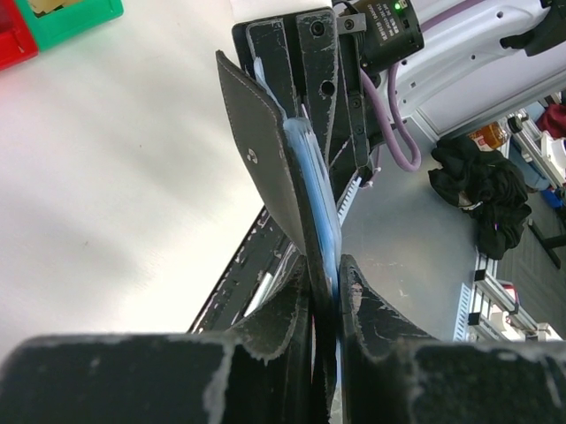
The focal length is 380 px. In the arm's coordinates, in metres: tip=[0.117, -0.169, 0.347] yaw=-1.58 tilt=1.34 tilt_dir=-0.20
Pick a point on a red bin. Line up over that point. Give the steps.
Red bin: at (6, 49)
Where the gripper would land: (126, 330)
Error right in the image ~ -0.162 m
Error up in the image ~ 0.254 m
Image right, in the arm's axes = (cos(yaw), sin(yaw)) = (cos(-1.58), sin(-1.58)) = (-0.009, -1.000)
Image up, in the arm's axes = (-sin(yaw), cos(yaw)) = (1.000, -0.009)
Move = error right * image right + error up * image up = -0.162 * (-0.009, -1.000) + 0.254 * (1.000, -0.009) = (0.255, 0.160) m
Goal = tip + move = (0.117, -0.169) + (0.255, 0.160) = (0.372, -0.009) m
Length of the move = sqrt(0.255**2 + 0.160**2) = 0.301 m
Lined up already (within 0.02 m)? 0.301 >= 0.02, so no
